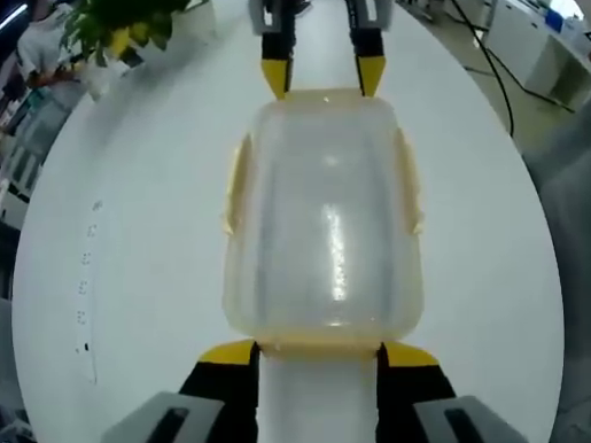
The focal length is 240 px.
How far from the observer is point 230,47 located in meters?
0.392

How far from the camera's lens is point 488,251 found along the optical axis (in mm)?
172

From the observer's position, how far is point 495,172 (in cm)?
19.9

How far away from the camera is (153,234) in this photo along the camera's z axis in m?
0.242

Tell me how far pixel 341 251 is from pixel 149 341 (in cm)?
21.5

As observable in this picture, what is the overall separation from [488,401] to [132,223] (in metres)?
0.433

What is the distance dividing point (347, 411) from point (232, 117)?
1.124ft

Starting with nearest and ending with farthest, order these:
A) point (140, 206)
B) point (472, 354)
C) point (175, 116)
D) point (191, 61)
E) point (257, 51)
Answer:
point (472, 354) < point (140, 206) < point (175, 116) < point (257, 51) < point (191, 61)

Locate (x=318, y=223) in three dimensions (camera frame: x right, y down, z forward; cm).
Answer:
(1.7, 0.1, 18.5)

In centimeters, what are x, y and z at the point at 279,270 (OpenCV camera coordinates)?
(-1.2, 3.6, 17.5)

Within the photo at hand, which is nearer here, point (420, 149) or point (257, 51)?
point (420, 149)

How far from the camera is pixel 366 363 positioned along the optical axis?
0.526ft

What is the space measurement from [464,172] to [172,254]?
0.317 m

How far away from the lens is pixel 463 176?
0.672 ft

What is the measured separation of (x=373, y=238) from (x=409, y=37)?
1.414 ft

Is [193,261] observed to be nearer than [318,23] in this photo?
Yes

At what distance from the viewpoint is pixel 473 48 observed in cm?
160.4

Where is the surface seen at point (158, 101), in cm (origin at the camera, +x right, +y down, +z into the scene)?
(-25.9, -22.2, 35.8)

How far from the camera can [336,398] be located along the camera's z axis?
15.3 centimetres

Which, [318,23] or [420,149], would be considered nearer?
[420,149]

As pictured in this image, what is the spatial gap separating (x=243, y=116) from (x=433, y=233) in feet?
0.841

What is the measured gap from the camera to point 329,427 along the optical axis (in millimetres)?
143

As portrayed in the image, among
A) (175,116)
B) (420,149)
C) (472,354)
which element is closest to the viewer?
(472,354)
